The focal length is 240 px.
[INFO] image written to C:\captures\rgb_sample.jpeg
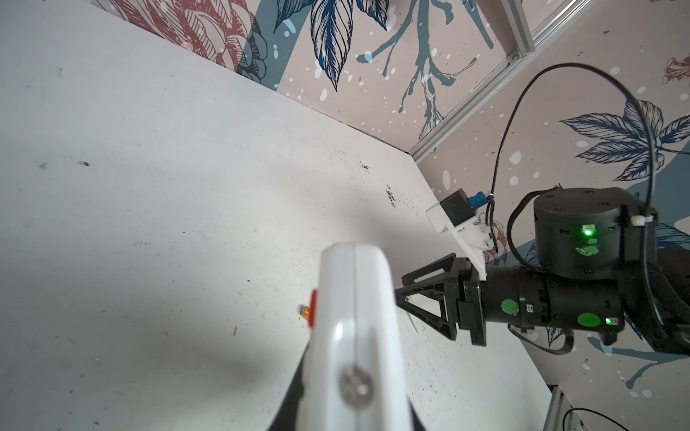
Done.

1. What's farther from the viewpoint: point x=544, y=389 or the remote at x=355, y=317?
point x=544, y=389
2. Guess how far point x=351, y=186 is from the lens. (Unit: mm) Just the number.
489
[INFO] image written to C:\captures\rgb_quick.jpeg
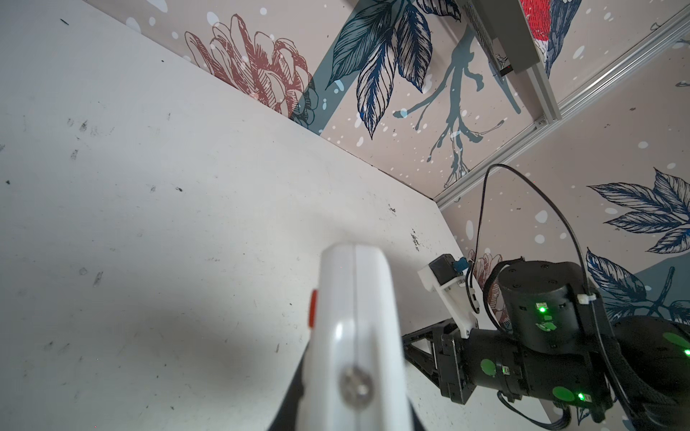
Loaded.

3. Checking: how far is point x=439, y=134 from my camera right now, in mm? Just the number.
717
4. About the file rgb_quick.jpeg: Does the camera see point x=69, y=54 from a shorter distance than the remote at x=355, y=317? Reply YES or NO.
NO
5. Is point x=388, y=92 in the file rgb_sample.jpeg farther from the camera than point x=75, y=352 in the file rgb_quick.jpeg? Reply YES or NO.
YES
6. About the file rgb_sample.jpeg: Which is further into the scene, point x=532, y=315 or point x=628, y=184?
point x=628, y=184
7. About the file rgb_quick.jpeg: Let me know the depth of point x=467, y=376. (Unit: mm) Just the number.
273
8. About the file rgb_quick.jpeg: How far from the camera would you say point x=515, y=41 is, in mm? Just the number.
381
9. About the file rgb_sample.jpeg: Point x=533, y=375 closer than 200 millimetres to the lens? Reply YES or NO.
NO
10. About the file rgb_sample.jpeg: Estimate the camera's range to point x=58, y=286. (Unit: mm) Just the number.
166
